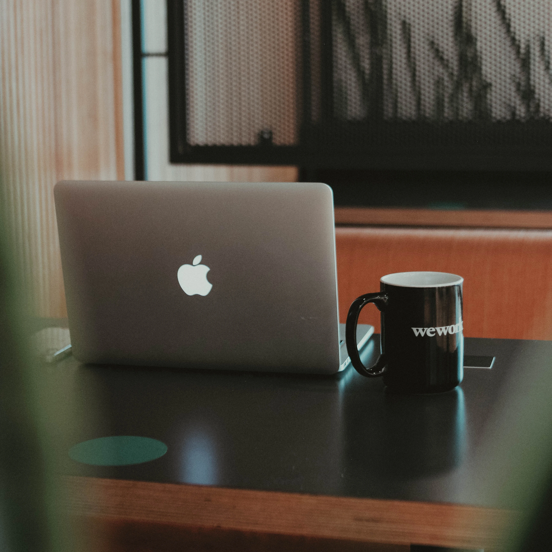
- distance from camera to the green oval sticker @ [117, 450] (inches): 37.5
- the white apple logo @ [194, 277] z distance from camera (inches): 44.7
- the green oval sticker @ [117, 450]–the mug handle @ [353, 334] distance (inches): 11.2
- the silver macbook laptop @ [202, 274] z distance from camera (inches): 44.5
- distance the white mug rim @ [423, 279] to the silver macbook laptop @ [202, 274] (inches): 9.8
